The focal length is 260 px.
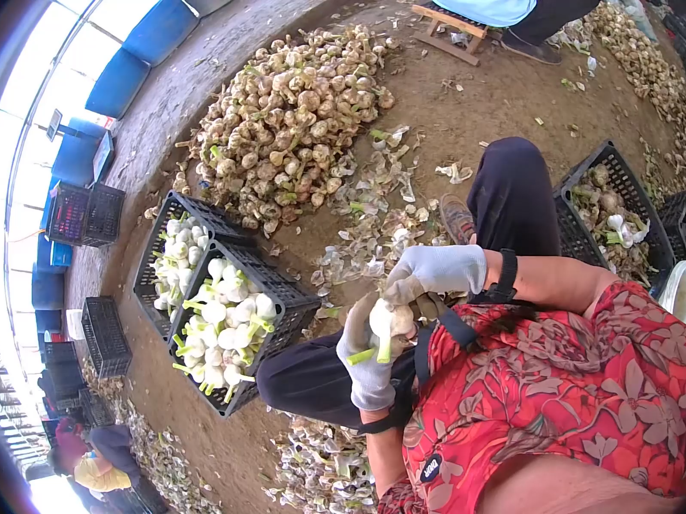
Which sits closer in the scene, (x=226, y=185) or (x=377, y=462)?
(x=377, y=462)

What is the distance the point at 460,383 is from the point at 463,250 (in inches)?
6.17

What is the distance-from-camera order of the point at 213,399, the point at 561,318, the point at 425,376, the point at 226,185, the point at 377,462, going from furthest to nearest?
the point at 226,185, the point at 213,399, the point at 425,376, the point at 377,462, the point at 561,318

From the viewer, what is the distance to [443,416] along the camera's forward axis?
234 mm

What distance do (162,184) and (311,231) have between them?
2.762 feet

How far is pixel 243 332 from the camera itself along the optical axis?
21.94 inches

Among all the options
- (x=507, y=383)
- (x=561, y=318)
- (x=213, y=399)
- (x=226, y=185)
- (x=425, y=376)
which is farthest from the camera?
(x=226, y=185)

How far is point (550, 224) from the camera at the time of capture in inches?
10.75

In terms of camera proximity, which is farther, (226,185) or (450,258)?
(226,185)

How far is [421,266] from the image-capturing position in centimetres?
28.4

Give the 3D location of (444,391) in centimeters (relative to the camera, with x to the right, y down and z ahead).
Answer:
(11.8, 16.2, 26.8)

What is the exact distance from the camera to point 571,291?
225mm

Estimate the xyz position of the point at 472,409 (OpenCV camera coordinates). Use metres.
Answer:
(0.131, 0.160, 0.216)

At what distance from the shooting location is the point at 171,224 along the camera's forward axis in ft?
2.209

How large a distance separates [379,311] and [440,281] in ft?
0.252

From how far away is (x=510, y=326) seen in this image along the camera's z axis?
0.281 meters

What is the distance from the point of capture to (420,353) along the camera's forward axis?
426mm

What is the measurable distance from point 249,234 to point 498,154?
0.776m

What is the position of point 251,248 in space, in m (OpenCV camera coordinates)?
(-0.289, -0.026, 0.802)

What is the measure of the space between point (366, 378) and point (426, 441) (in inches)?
4.27

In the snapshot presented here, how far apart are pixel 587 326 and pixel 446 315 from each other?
26.1 cm

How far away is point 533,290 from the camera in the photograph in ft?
0.822

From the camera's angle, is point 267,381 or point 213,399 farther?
point 213,399
